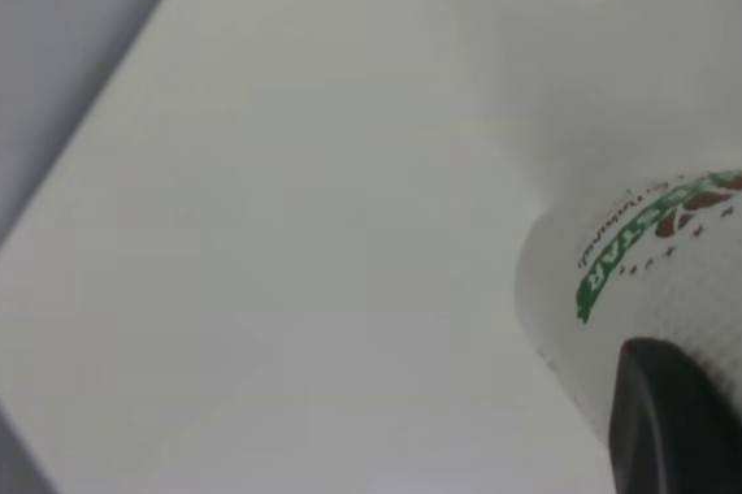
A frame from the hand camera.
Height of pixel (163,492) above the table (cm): 0.0
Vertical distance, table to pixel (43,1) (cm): 4.1
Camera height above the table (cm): 30.0
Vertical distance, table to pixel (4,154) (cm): 2.0
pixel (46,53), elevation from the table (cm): 2.5
